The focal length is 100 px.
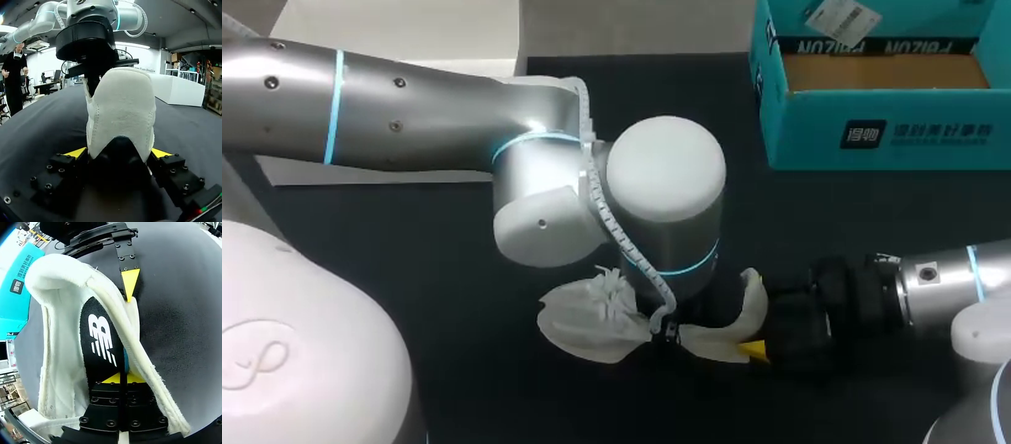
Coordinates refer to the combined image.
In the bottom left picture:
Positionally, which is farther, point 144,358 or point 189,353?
point 189,353

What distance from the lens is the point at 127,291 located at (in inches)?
3.81

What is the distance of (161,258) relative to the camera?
117mm

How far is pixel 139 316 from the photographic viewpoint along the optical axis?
0.13 m

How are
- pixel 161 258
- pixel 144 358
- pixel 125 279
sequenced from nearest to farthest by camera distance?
pixel 144 358 < pixel 125 279 < pixel 161 258

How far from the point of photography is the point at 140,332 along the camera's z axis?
12.6 centimetres

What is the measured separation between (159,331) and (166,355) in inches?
1.37

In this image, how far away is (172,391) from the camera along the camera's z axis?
4.11 inches

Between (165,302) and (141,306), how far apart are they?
0.118 feet

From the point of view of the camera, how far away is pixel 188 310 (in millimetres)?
103

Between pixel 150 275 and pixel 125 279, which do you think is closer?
pixel 125 279

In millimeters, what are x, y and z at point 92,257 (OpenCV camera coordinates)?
(-47, -162, 164)

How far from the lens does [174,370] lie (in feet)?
0.35

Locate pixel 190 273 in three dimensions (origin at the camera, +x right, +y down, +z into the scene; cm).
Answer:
(12.8, -10.4, 9.9)

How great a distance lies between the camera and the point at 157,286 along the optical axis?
0.393ft

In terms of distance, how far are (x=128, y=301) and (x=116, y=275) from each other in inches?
2.87
